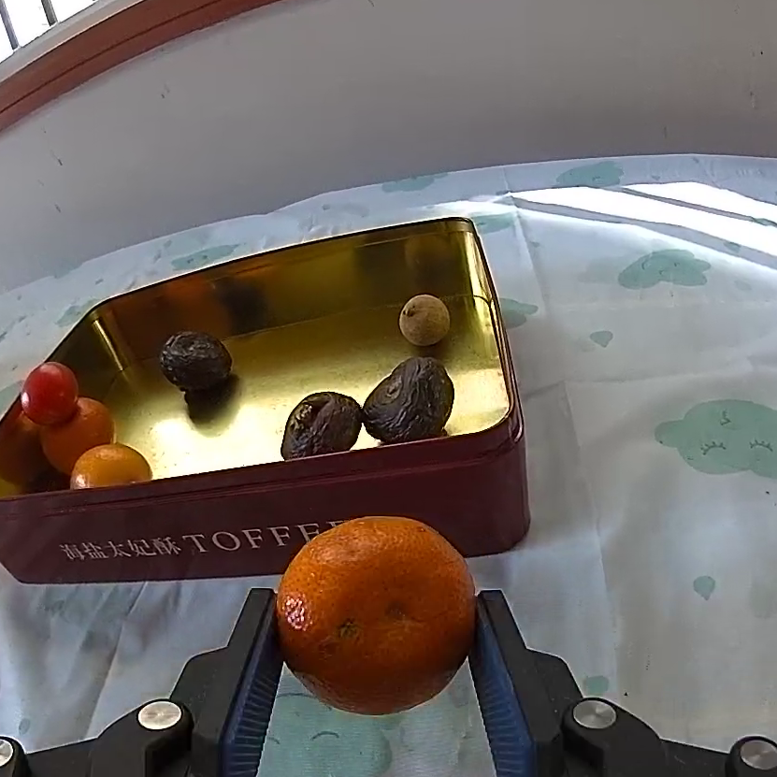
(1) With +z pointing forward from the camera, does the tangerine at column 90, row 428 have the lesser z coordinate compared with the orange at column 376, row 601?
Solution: no
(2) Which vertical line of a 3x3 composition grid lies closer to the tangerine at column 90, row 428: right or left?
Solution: left
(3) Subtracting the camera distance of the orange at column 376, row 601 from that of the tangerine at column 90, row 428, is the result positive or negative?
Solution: positive
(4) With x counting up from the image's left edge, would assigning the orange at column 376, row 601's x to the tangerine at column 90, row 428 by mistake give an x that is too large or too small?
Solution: too large
